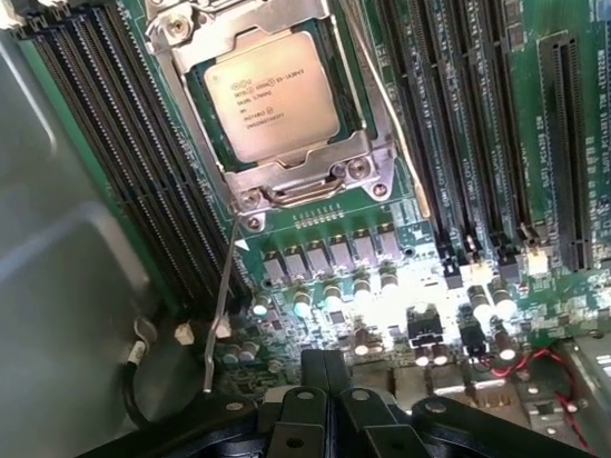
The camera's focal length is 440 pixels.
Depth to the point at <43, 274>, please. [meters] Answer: Roughly 0.159 m.
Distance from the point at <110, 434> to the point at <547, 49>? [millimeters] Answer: Roughly 214 mm.
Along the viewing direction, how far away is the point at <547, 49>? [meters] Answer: Roughly 0.148 m.
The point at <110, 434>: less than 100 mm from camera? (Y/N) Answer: N.
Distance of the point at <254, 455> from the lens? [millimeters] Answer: Roughly 98 mm.
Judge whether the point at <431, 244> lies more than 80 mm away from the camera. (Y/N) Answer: Y.
